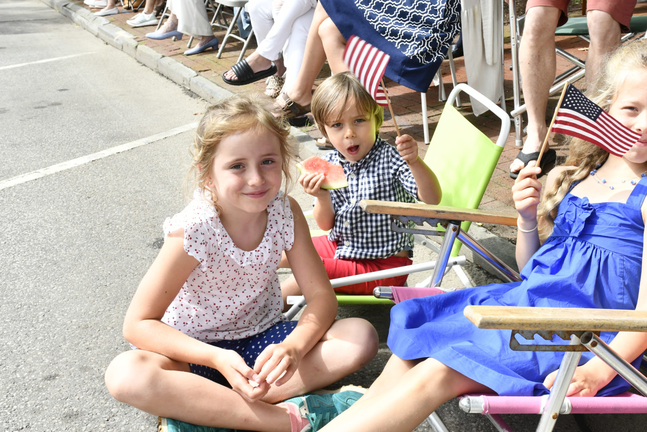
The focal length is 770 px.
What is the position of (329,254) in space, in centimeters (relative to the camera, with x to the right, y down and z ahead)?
(3, 16, 327)

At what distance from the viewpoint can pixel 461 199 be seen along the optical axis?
3.13 meters

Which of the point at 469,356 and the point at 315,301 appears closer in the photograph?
the point at 469,356

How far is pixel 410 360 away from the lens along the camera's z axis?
234cm

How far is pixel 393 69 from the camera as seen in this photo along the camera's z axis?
16.0ft

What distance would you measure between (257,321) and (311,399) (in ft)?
1.23

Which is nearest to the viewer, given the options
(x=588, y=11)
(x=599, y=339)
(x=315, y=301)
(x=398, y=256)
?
(x=599, y=339)

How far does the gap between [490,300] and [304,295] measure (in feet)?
2.07

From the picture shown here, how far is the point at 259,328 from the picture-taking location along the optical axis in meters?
2.75

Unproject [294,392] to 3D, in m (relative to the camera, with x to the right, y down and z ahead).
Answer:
(-0.09, 0.58, 2.58)

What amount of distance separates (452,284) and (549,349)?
1660mm

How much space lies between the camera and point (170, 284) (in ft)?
8.27

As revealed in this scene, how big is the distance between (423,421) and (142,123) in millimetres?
4614

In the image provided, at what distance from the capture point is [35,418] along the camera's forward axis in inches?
107

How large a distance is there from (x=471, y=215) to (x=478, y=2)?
259 centimetres

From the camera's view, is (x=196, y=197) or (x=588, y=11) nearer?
(x=196, y=197)

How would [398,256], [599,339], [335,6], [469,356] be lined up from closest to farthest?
1. [599,339]
2. [469,356]
3. [398,256]
4. [335,6]

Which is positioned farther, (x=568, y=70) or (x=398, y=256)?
(x=568, y=70)

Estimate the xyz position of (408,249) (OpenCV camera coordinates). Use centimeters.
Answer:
(37, 14, 329)

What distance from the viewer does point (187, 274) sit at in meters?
2.53

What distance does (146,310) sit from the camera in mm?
2517

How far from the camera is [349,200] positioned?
3231 millimetres

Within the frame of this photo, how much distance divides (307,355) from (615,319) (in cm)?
115
